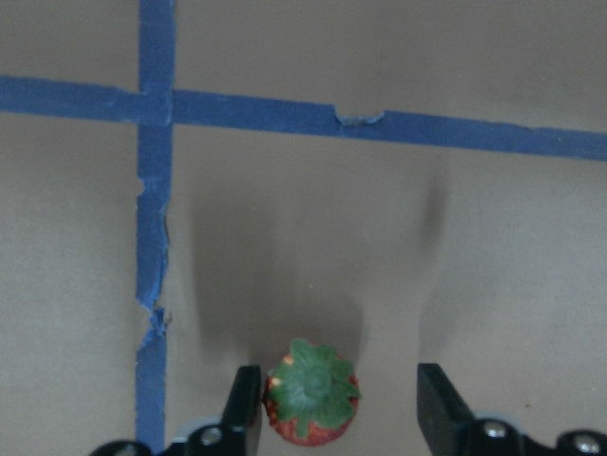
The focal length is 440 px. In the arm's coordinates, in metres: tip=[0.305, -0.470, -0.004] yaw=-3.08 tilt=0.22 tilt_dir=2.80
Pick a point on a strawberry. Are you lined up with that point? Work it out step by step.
Strawberry: at (310, 394)
Where the gripper would land: (338, 388)
Error right in the image: about -0.016 m
Error up in the image: about 0.015 m
Image right, in the arm's axes = (cos(yaw), sin(yaw)) = (cos(-3.08), sin(-3.08)) = (-0.998, -0.062)
Image up, in the arm's axes = (-sin(yaw), cos(yaw)) = (0.062, -0.998)
Move = error right * image right + error up * image up = -0.016 * (-0.998, -0.062) + 0.015 * (0.062, -0.998) = (0.017, -0.014) m
Goal = tip + move = (0.305, -0.470) + (0.017, -0.014) = (0.322, -0.484) m
Distance to move = sqrt(0.017^2 + (-0.014)^2) = 0.022 m
Lined up (within 0.02 m)? 0.022 >= 0.02, so no
